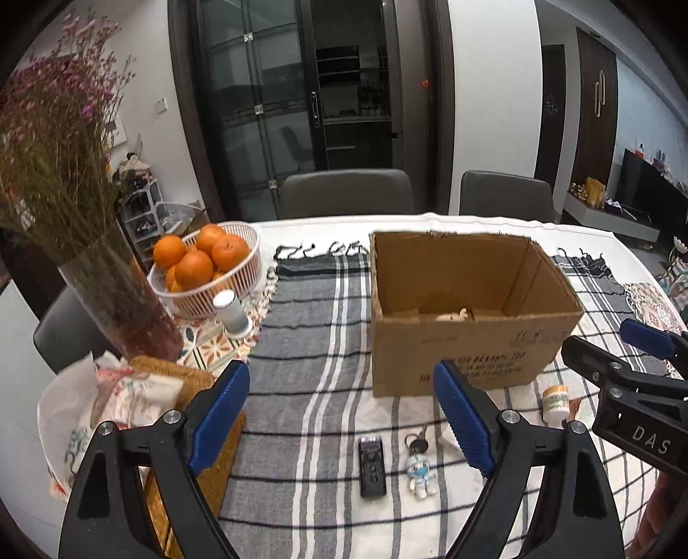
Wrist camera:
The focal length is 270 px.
The white figurine at column 419, row 465 has a depth from the camera of 22.0cm.
The camera is separated from the spot at column 252, row 174 by 151.2cm.
The depth of the spot at column 503, row 195 exceeds that of the spot at column 459, row 268 by 32.3cm.
The depth of the spot at column 328, row 118 is 275.6cm.
The real-world distance between the spot at column 546, row 287 and the white cylinder at column 233, row 313 is approximately 44.1cm.
From the lens, the white cylinder at column 233, row 313 is about 37.6cm away.
